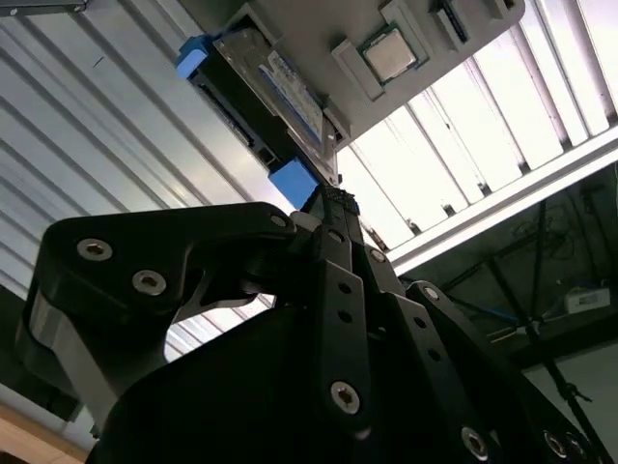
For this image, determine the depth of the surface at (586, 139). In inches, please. Roughly 13.9 inches.
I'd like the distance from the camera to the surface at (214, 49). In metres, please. 0.182 metres.
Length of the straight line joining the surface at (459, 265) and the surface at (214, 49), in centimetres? Just about 138.4 centimetres.
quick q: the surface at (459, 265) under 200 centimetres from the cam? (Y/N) Y
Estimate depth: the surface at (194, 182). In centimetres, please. That's 39.4 centimetres.
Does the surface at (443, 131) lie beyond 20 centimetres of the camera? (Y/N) Y
